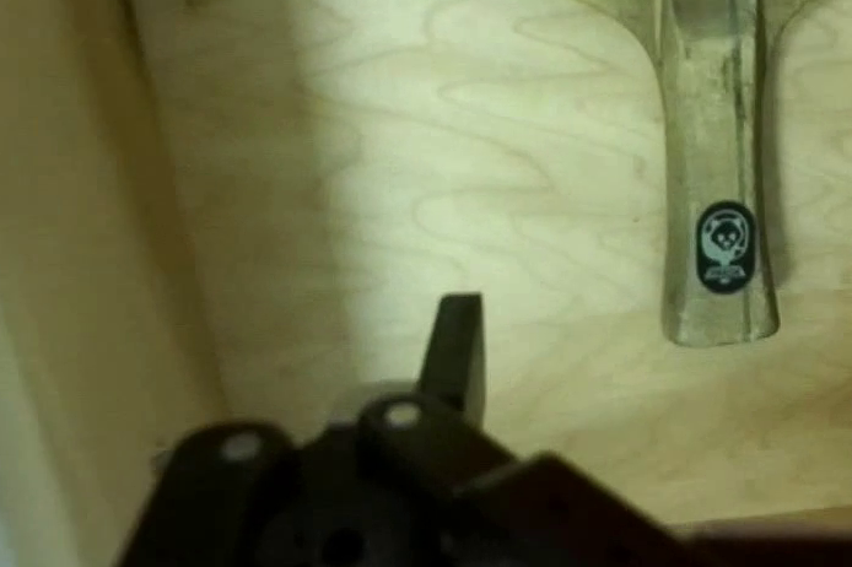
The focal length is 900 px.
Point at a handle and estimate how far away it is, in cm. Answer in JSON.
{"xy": [721, 302], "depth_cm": 25.1}
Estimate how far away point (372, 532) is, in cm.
11.5
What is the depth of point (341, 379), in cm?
27.0
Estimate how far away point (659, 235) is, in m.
0.262
